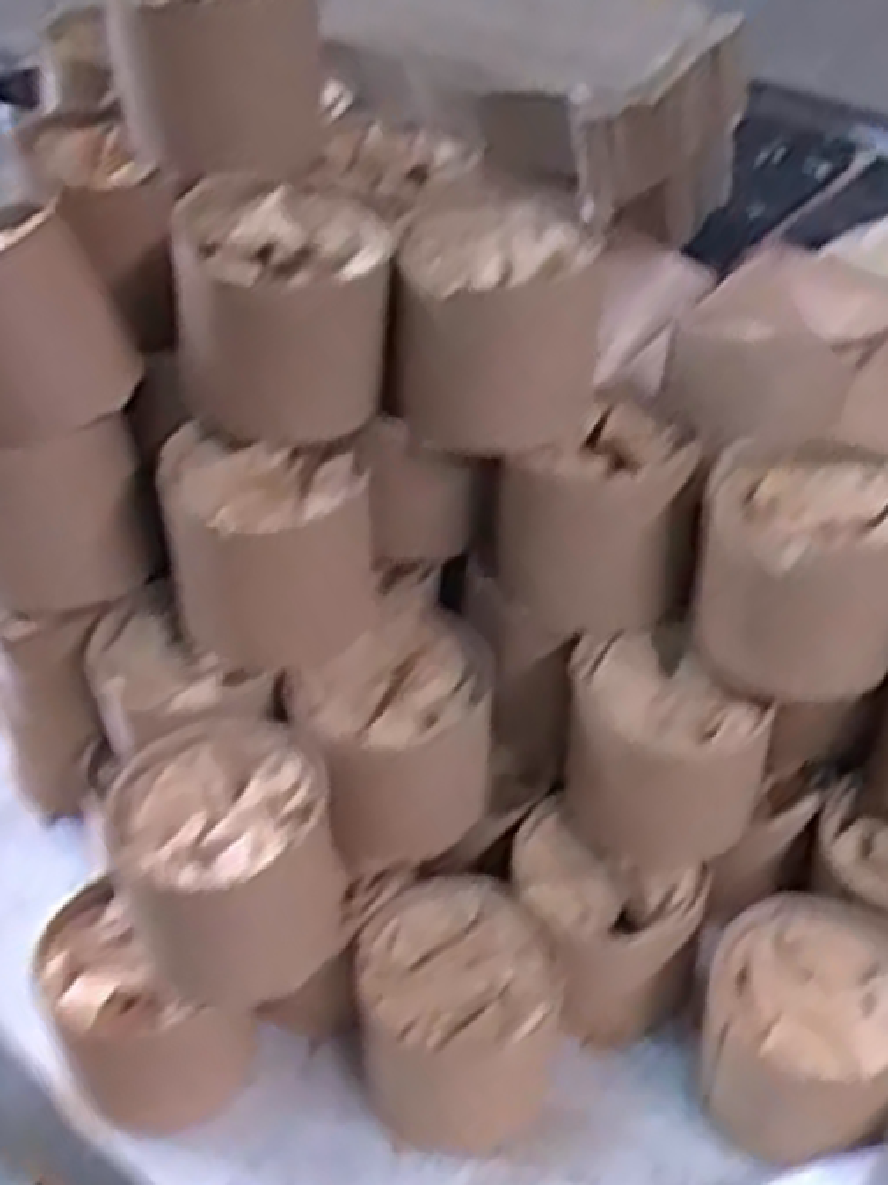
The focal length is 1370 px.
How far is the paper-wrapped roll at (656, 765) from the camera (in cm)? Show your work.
Opposite edges: (644, 632), (644, 870)
True span ≈ 11.4 cm
Span in pixels = 870 − 632 = 238 px
Depth = focal length × true span ÷ span in pixels = 1370 × 11.4 ÷ 238 = 65.6 cm
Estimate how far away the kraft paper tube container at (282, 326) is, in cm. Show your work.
Opposite edges: (282, 182), (282, 444)
True span ≈ 12.0 cm
Span in pixels = 444 − 182 = 262 px
Depth = focal length × true span ÷ span in pixels = 1370 × 12.0 ÷ 262 = 62.7 cm
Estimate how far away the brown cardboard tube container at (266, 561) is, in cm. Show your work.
Opposite edges: (266, 443), (266, 670)
True span ≈ 10.6 cm
Span in pixels = 670 − 443 = 227 px
Depth = focal length × true span ÷ span in pixels = 1370 × 10.6 ÷ 227 = 64.0 cm
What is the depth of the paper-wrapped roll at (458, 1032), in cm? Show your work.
Opposite edges: (458, 874), (458, 1154)
True span ≈ 13.1 cm
Span in pixels = 1154 − 874 = 280 px
Depth = focal length × true span ÷ span in pixels = 1370 × 13.1 ÷ 280 = 64.1 cm
